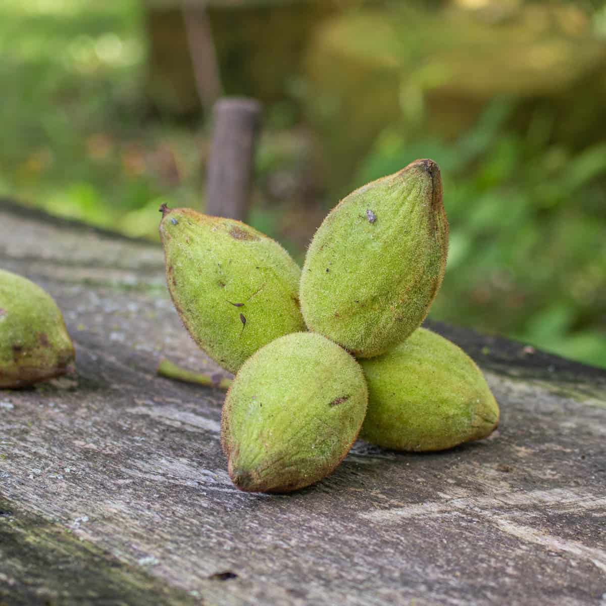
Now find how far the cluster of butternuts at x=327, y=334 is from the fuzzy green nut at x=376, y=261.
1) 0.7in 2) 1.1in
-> 2) 1.1in
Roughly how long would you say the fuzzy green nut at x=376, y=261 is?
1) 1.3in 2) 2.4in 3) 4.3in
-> 2) 2.4in
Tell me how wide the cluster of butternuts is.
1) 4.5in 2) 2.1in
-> 1) 4.5in
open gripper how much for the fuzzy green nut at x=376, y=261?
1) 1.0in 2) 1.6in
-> 2) 1.6in
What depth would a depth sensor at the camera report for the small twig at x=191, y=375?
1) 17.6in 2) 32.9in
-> 1) 17.6in
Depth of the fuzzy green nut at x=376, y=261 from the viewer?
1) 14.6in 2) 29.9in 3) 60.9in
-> 1) 14.6in
